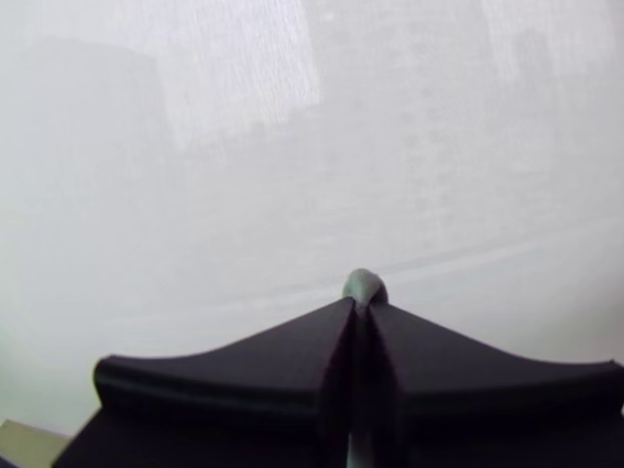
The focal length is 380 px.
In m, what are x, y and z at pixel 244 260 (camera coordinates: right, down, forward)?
(-0.074, 0.029, 0.411)

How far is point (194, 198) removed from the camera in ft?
1.298

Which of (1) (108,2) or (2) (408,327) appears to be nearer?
(2) (408,327)

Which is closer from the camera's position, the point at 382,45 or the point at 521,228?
the point at 382,45

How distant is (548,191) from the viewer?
0.351 metres

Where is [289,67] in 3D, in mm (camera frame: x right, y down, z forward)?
(-25, -160, 342)

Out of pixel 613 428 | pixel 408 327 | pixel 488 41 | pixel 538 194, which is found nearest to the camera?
pixel 613 428

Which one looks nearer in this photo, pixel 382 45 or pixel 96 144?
pixel 382 45

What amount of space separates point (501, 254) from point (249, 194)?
0.917ft

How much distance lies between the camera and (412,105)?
1.119ft

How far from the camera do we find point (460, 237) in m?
0.377

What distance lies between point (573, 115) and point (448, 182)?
16.6cm

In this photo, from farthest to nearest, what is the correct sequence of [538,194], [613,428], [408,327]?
1. [538,194]
2. [408,327]
3. [613,428]

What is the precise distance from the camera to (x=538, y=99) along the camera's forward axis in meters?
0.322

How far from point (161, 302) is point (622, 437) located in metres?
0.475

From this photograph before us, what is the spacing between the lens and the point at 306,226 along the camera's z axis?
1.284ft

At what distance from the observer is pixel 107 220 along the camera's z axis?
41.8cm

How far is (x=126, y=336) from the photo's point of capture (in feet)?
1.538

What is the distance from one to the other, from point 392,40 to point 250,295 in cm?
31.0

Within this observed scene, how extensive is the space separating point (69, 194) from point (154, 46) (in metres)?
0.216

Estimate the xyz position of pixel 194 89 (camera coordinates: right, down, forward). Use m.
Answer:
(-0.125, -0.145, 0.358)

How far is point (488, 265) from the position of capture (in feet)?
1.259
